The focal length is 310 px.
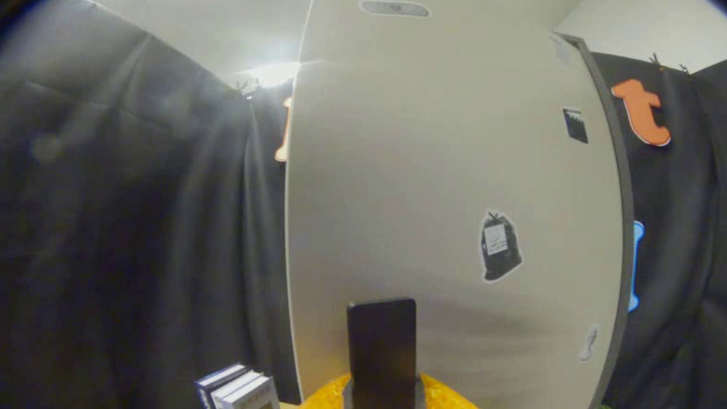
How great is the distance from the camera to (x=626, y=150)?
1.946ft

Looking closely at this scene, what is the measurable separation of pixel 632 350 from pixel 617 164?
2.524ft

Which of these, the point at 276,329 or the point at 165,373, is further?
the point at 276,329

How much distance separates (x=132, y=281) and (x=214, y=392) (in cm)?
37.1

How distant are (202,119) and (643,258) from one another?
1.40 meters

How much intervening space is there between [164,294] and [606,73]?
1458 mm

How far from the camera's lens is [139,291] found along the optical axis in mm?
589

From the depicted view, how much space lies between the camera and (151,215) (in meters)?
0.67

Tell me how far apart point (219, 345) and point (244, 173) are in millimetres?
701

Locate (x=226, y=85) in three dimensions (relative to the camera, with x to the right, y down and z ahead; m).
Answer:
(-0.522, -0.537, 1.002)

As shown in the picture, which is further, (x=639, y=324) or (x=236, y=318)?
(x=236, y=318)

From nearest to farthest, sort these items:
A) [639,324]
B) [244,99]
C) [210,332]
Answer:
1. [639,324]
2. [210,332]
3. [244,99]

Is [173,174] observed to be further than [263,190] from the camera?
No

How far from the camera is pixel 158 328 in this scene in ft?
2.00

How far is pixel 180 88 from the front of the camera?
76.0 centimetres

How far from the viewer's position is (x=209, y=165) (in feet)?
3.04

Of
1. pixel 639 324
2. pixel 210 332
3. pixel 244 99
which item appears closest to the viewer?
pixel 639 324

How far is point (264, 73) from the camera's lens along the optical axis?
1196 mm

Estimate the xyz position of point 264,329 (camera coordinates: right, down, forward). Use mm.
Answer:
(-358, 481, 945)

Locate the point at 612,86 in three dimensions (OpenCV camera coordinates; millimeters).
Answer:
(701, -452, 611)

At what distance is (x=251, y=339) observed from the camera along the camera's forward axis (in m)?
0.96

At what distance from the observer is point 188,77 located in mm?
790

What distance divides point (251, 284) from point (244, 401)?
0.57m
